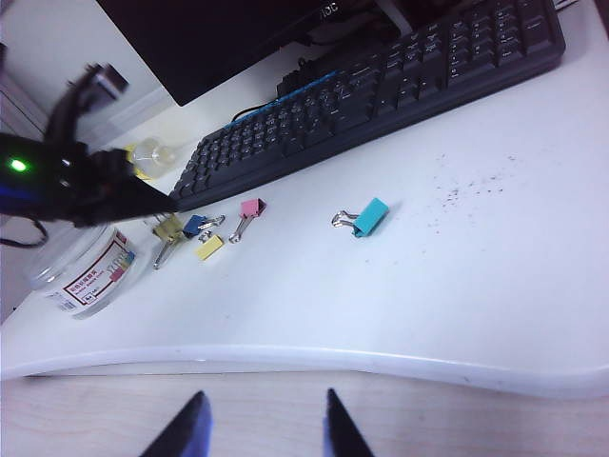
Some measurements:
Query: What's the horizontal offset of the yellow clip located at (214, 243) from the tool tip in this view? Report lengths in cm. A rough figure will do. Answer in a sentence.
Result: To line the gripper up with the yellow clip located at (214, 243), it needs to move 9 centimeters left.
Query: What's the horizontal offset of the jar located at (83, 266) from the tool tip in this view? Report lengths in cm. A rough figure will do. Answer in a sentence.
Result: To line the gripper up with the jar located at (83, 266), it needs to move 22 centimeters left.
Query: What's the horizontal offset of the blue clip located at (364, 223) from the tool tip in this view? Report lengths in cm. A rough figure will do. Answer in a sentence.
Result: To line the gripper up with the blue clip located at (364, 223), it needs to move 4 centimeters right.
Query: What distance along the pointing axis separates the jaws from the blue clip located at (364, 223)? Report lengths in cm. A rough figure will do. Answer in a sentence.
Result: The blue clip located at (364, 223) lies ahead of the gripper tips, along the gripper axis, by 18 centimeters.
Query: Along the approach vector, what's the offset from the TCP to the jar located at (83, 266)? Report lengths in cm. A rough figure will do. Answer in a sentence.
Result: Ignoring sideways offset, the jar located at (83, 266) is ahead of the fingertips along the gripper's pointing direction by 28 centimeters.
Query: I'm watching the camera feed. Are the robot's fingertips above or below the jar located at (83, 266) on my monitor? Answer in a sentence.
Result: The robot's fingertips appear below the jar located at (83, 266) in the picture.
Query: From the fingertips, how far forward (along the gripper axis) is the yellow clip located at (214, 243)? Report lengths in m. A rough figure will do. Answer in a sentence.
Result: Along the tool axis, the yellow clip located at (214, 243) sits beyond the tool tip by 0.27 meters.
